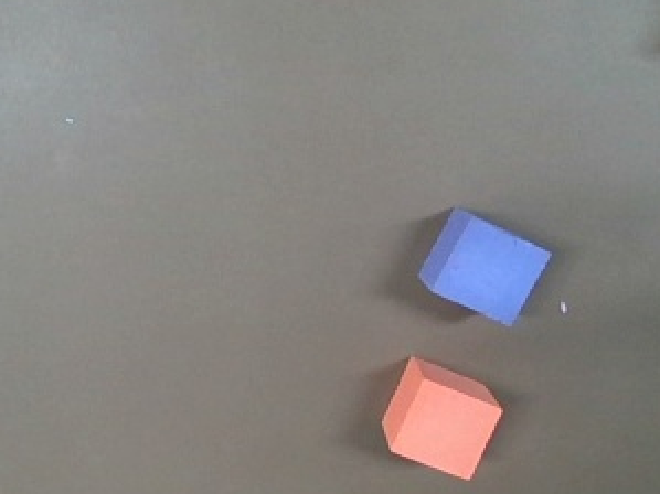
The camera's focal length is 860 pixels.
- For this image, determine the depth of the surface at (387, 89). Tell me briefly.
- In this image, the depth of the surface at (387, 89) is roughly 64.4 cm.
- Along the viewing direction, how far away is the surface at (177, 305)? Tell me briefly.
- The distance between the lens and the surface at (177, 305) is 66.0 cm.
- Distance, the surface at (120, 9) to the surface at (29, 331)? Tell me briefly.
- The surface at (120, 9) and the surface at (29, 331) sit about 25.9 cm from each other.
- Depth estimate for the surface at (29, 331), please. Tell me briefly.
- The camera is separated from the surface at (29, 331) by 65.6 cm.
